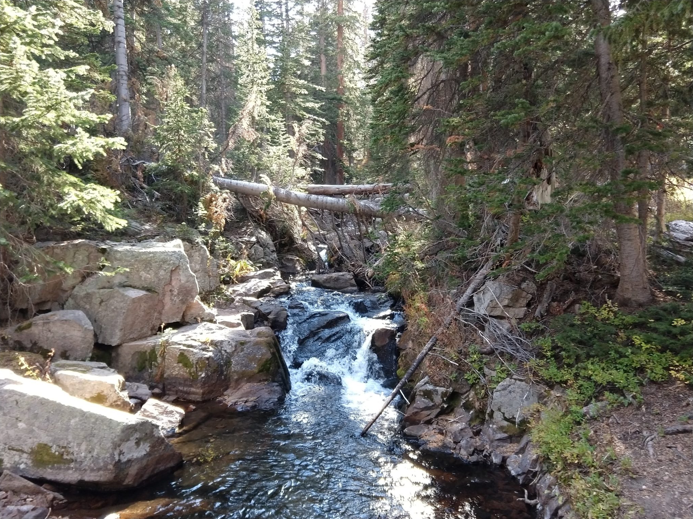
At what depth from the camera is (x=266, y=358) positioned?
1008cm

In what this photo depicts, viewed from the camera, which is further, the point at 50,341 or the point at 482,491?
the point at 50,341

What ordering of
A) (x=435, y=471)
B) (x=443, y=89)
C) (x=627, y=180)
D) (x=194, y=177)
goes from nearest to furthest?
(x=627, y=180)
(x=435, y=471)
(x=443, y=89)
(x=194, y=177)

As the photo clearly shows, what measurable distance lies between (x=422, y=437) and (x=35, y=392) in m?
6.58

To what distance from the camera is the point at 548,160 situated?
21.6 ft

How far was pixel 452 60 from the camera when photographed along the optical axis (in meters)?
7.37

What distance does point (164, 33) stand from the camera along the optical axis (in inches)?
959

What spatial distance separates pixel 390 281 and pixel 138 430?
24.6 feet

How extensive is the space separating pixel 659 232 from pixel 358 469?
813 cm

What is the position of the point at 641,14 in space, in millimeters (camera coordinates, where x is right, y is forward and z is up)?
(3653, 5115, 3036)

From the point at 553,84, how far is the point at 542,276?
3929 mm

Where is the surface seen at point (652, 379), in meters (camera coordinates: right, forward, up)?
(4.56, 6.16, -1.78)

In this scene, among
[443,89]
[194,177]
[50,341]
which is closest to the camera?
[50,341]

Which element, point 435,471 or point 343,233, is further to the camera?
point 343,233

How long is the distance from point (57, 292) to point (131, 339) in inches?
74.8

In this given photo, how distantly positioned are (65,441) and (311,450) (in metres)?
3.94

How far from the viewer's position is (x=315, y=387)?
420 inches

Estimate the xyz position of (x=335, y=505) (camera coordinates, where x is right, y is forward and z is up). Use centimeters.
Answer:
(-16, 620, -370)

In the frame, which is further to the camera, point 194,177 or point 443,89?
point 194,177

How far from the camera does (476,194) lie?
660 cm

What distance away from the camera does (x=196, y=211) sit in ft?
44.5

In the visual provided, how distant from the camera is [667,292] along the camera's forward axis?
752 cm

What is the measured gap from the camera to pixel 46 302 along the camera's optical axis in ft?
30.1
